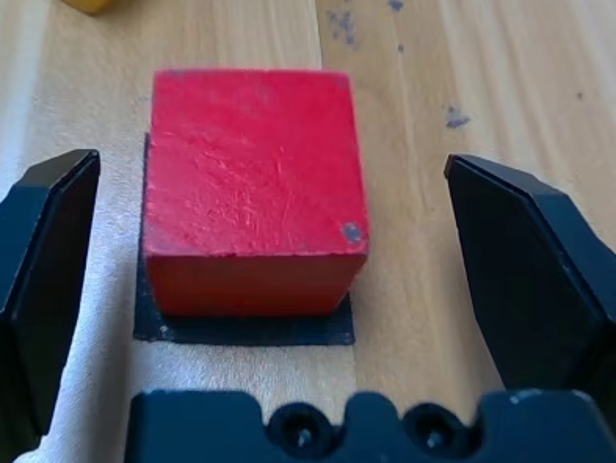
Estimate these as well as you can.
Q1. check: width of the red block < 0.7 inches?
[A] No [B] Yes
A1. [A] No

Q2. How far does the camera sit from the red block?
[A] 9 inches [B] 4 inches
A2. [B] 4 inches

